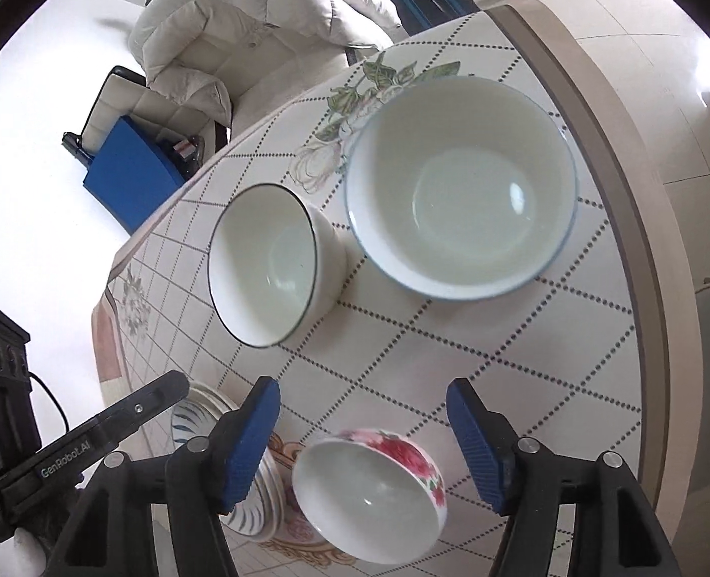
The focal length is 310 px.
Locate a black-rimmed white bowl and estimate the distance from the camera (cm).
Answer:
[264,262], 27.8 cm

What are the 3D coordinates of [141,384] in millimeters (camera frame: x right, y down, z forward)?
(-421, 182, 484)

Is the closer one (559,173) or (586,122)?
(559,173)

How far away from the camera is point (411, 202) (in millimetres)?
209

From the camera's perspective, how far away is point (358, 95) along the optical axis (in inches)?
8.93

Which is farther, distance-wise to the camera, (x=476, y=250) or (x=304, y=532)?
(x=304, y=532)

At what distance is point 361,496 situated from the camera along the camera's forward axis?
20.4 centimetres

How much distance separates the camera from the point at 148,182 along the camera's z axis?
0.799m

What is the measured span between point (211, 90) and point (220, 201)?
0.616 m

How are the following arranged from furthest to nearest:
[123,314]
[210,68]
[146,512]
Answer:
[210,68], [123,314], [146,512]

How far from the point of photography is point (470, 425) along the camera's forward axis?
0.087m

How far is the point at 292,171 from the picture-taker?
0.263 m

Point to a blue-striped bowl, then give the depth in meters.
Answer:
[244, 509], 0.291 meters

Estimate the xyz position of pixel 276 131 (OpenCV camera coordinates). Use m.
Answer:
(-0.078, -0.155, 0.272)

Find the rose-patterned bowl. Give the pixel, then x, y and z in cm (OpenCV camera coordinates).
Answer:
(372, 494), at (1.3, 15.9, 20.3)

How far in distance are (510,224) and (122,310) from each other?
68.5cm

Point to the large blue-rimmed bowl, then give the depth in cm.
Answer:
(465, 187), 18.9 cm

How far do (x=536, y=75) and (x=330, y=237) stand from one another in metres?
0.195

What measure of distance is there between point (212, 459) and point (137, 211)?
1.100 meters

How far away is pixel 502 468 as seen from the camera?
0.212 feet

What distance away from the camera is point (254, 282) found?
268mm
